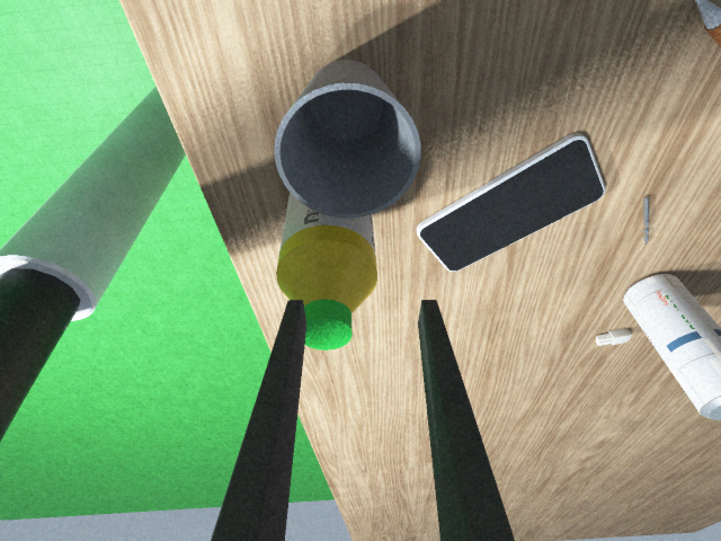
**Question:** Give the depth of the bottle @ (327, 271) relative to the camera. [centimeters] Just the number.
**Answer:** 21.8

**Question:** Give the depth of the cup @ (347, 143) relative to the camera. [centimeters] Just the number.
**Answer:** 27.7

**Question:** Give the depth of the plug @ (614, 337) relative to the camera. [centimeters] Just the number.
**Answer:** 45.6

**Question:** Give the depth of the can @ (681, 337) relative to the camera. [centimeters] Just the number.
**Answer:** 34.8

